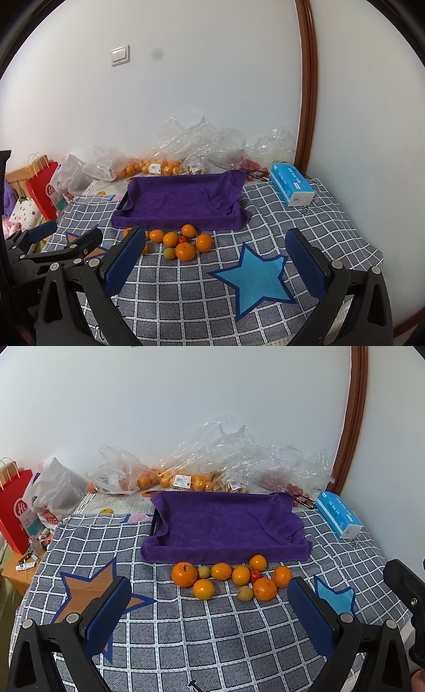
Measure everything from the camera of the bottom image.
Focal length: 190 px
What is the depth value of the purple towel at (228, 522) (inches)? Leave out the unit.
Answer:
17.6
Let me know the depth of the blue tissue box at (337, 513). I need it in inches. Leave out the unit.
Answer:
17.4
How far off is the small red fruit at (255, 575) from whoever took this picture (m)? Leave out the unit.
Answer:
0.314
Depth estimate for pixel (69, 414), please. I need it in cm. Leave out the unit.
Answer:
43.8
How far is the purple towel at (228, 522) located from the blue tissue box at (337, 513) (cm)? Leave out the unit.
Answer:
31.7
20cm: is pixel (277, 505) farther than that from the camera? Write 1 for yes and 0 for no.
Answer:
1
